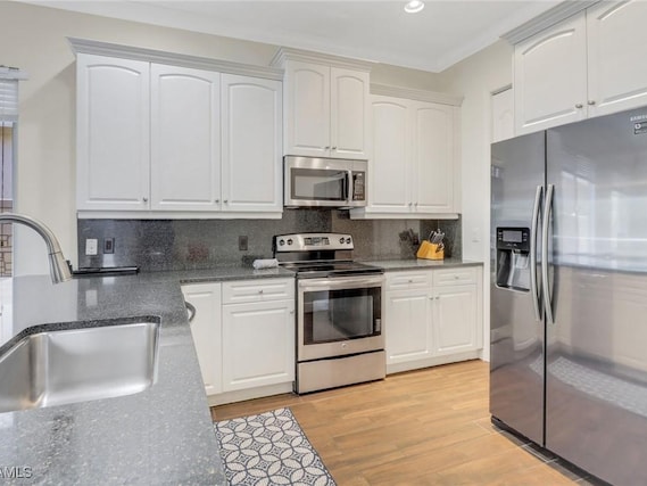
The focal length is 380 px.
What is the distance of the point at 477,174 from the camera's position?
3542 mm

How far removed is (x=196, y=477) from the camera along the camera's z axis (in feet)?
1.66

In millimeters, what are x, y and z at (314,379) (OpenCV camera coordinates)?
(-68, 996, 2790)

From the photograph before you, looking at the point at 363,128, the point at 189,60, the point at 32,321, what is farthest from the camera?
the point at 363,128

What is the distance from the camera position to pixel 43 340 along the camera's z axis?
45.9 inches

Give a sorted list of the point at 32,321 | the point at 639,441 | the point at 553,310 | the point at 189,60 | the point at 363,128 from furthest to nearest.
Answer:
the point at 363,128
the point at 189,60
the point at 553,310
the point at 639,441
the point at 32,321

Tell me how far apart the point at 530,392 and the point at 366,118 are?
2295mm

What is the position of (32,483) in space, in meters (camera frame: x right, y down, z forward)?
(-0.38, 0.31, 0.49)

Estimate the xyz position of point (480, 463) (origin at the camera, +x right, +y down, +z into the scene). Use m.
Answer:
(0.81, 1.14, 1.99)

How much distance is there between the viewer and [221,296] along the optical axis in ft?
8.41

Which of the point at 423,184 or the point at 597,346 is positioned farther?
the point at 423,184

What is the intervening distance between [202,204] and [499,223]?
197cm

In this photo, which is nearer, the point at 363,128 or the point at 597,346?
the point at 597,346

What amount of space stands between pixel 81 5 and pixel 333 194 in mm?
2261

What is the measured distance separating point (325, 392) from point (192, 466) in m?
2.44

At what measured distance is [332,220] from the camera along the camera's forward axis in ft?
11.4

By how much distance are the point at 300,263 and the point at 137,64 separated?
74.2 inches

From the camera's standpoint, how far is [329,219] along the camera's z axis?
11.3 ft

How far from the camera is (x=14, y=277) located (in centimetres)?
253

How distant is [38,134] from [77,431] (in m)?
2.73

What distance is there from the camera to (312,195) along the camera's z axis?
10.00 ft

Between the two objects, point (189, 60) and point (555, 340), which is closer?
point (555, 340)

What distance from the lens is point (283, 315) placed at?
8.98ft
